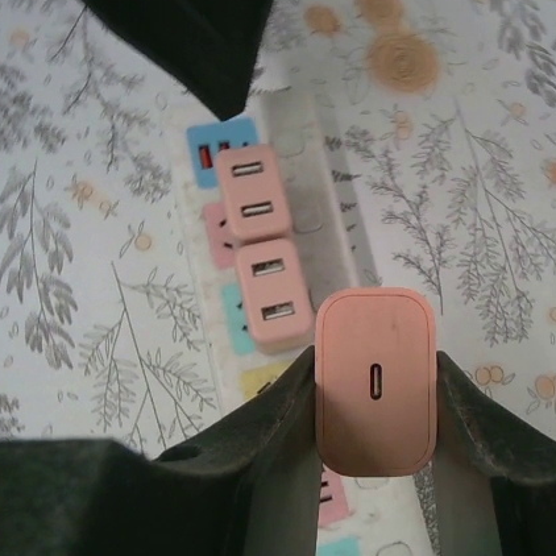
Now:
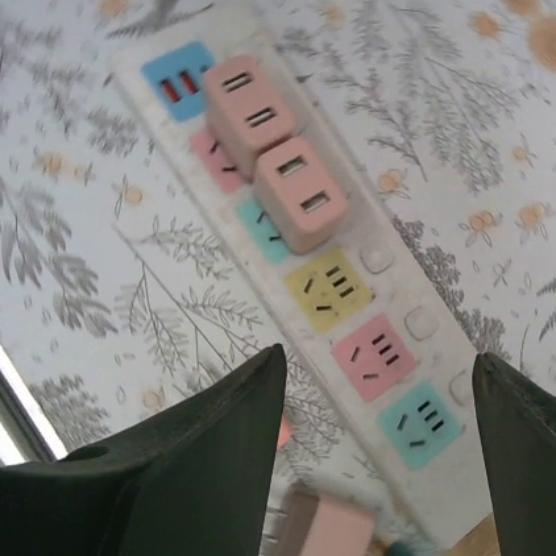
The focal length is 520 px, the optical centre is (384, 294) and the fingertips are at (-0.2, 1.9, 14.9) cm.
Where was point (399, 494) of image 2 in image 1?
out of view
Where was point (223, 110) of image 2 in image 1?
[225, 191]
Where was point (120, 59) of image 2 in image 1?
[172, 116]
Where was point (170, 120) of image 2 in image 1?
[193, 184]
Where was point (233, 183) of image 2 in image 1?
[228, 261]
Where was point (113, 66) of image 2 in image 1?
[165, 121]
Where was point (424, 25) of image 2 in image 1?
[495, 158]
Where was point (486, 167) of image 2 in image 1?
[513, 319]
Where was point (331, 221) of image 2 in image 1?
[287, 334]
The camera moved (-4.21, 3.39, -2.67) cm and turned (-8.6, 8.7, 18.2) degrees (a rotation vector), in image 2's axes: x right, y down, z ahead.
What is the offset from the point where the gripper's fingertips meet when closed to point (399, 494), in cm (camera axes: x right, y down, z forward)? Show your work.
In image 1: out of view, so can't triangulate
Estimated depth: about 26.1 cm
Right of the camera = (x - centre x) * depth / focal length = (399 - 384) * 26.1 / 520 = 0.8 cm
Down from the camera = (y - centre y) * depth / focal length = (494 - 294) * 26.1 / 520 = 10.0 cm
Offset = (right, down, depth) - fingertips = (0.8, 10.0, 26.1) - (-0.2, 1.9, 14.9) = (1.0, 8.1, 11.2) cm
Between the fingers? no
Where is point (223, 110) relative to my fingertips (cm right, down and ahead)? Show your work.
In image 1: (225, 191)
Lens distortion: small
With the camera's turn undone = (225, 191) rotated by (8.6, -8.7, -18.2) degrees = (87, 173)
Shift in x = 87 - 223 = -136 px
Pixels from centre = 87 - 384 = -297 px
Depth = (focal length * move right - pixels from centre * move ahead) / shift = (520 * (-4.21) - (-297) * (-2.67)) / (-136) = (-2189.2 - 792.99) / (-136) = -2982.19 / (-136) = 21.9 cm
Right of the camera = (x - centre x) * depth / focal length = (223 - 384) * 21.9 / 520 = -6.8 cm
Down from the camera = (y - centre y) * depth / focal length = (110 - 294) * 21.9 / 520 = -7.7 cm
Offset = (right, down, depth) - fingertips = (-6.8, -7.7, 21.9) - (-0.2, 1.9, 14.9) = (-6.6, -9.6, 7.0) cm
Between the fingers? no
